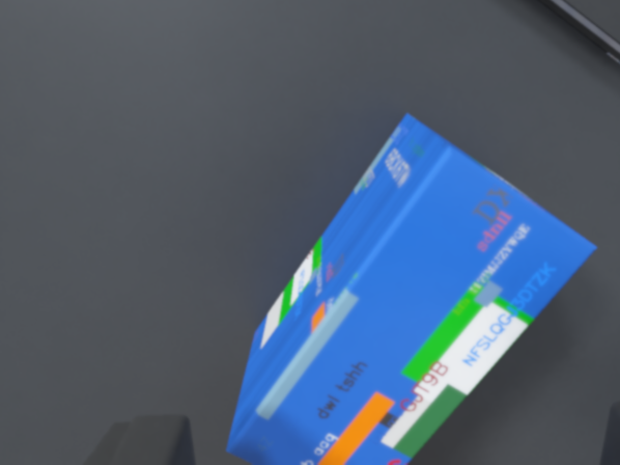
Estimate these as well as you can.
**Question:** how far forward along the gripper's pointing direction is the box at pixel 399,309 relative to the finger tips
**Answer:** 0.016 m

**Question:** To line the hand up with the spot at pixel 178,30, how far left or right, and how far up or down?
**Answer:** left 0.045 m, then up 0.065 m

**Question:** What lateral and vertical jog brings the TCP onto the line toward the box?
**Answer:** right 0.002 m, then up 0.018 m

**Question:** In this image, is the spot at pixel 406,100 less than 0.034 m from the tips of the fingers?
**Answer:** nope

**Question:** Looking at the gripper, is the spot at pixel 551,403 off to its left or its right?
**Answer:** right

